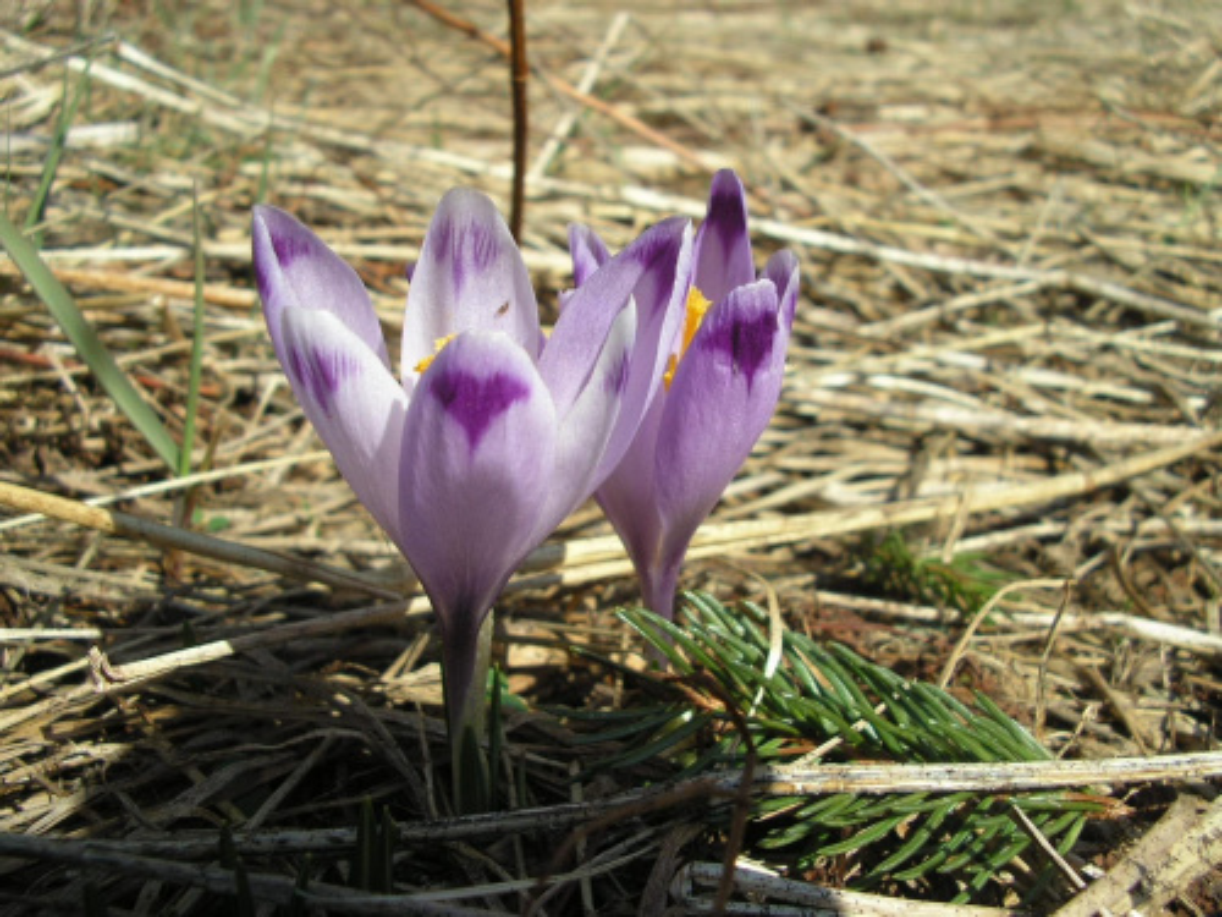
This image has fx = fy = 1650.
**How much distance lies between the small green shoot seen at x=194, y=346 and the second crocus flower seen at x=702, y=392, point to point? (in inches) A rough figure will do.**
4

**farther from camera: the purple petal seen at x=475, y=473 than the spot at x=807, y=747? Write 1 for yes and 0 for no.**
0

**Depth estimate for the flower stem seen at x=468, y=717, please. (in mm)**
214

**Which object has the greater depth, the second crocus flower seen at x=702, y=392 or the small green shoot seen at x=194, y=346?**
small green shoot

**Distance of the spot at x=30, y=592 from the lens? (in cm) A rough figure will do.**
26

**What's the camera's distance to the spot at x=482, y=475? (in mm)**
190

